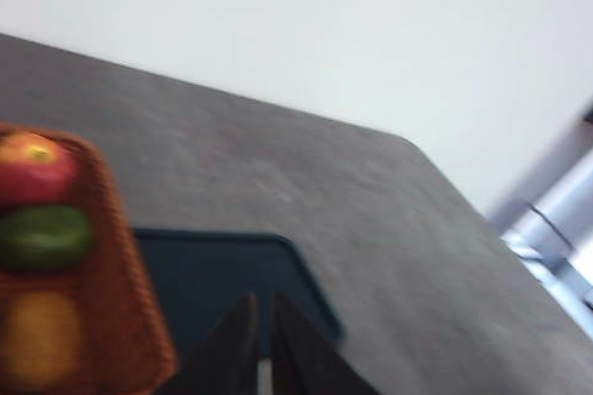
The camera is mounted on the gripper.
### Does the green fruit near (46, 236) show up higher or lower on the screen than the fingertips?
higher

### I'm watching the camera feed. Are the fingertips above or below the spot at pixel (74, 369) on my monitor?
above

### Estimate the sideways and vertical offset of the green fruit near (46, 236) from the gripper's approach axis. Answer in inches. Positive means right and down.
[-6.8, 4.9]

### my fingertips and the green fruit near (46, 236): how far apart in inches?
14.0

